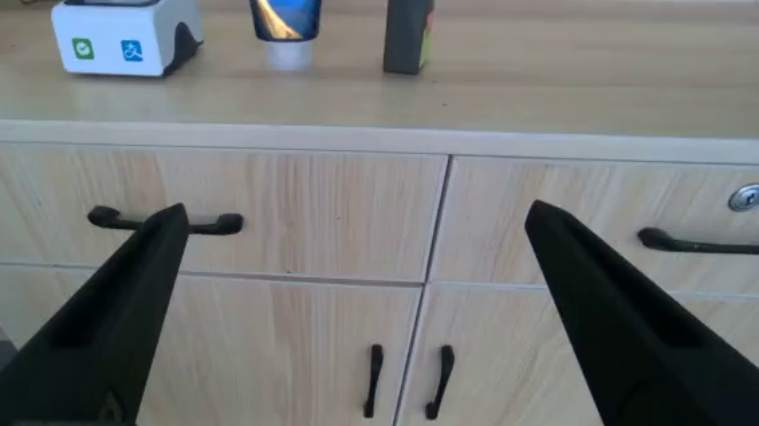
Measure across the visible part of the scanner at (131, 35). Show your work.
Physical span ≈ 12.8 cm
Edges: (55, 35), (203, 35)
Span in pixels = 203 − 55 = 148 px
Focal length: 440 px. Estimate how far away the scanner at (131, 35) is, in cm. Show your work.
Distance = focal length × physical span / span in pixels = 440 × 12.8 / 148 = 38.1 cm
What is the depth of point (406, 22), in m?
0.35
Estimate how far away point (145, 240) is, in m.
0.10
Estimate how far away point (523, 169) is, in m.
0.30
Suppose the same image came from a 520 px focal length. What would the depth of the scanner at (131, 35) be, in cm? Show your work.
Distance = focal length × physical span / span in pixels = 520 × 12.8 / 148 = 45.0 cm
